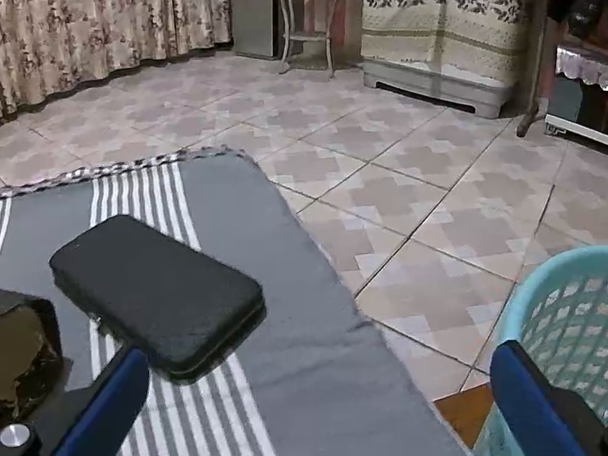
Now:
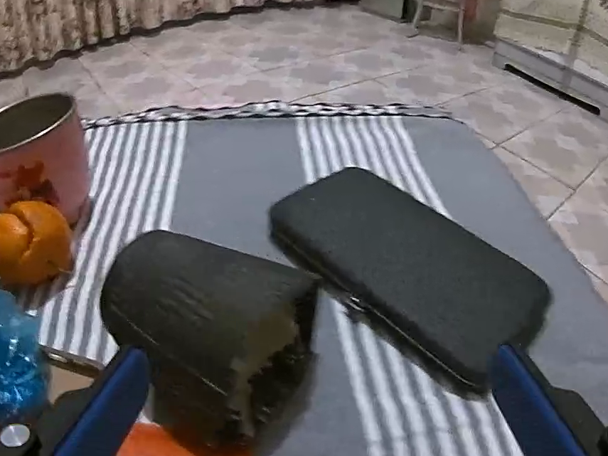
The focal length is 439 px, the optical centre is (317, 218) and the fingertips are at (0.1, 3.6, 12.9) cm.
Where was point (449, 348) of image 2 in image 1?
[156, 346]
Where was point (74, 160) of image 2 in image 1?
out of view
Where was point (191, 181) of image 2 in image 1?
[10, 246]
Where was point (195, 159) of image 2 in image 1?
[15, 228]
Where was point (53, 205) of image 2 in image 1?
out of view
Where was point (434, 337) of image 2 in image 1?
[147, 338]
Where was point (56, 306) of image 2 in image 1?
out of view
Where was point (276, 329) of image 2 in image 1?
[25, 341]
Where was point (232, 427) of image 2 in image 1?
[9, 412]
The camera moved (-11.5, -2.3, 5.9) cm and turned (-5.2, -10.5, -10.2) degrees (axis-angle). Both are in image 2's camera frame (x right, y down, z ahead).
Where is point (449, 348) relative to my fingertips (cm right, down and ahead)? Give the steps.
Match in image 1: (156, 346)
Lens distortion: too large to triangulate
Estimated depth ≈ 18.4 cm
Right of the camera ≈ 5.9 cm
Down from the camera ≈ 5.8 cm
Offset = (right, down, depth) − fingertips = (5.9, 5.8, 18.4) − (0.1, 3.6, 12.9) = (5.8, 2.2, 5.5) cm
Is that point where the fingertips would close? no
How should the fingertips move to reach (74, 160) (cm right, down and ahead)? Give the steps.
Match in image 1: out of view, so can't triangulate
Estimated depth ≈ 23.5 cm
Right of the camera ≈ -14.7 cm
Down from the camera ≈ -3.5 cm
Offset = (right, down, depth) − fingertips = (-14.7, -3.5, 23.5) − (0.1, 3.6, 12.9) = (-14.8, -7.1, 10.6) cm
Is that point where the fingertips would close? no
